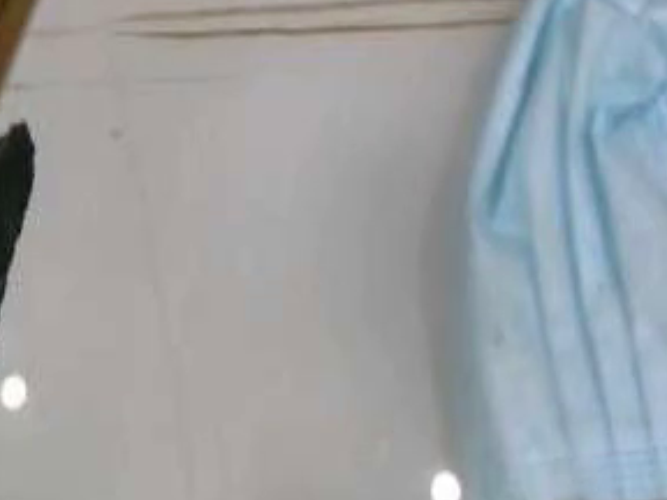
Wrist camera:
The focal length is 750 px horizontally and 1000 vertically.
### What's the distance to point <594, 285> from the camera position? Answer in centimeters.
20.3 cm

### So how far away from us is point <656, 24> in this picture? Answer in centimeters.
23.3 cm

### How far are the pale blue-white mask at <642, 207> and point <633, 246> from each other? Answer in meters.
0.010 m

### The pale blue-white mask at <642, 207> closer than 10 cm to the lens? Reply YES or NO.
NO

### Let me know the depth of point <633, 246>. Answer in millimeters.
206 mm

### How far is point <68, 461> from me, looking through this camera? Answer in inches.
7.7 in

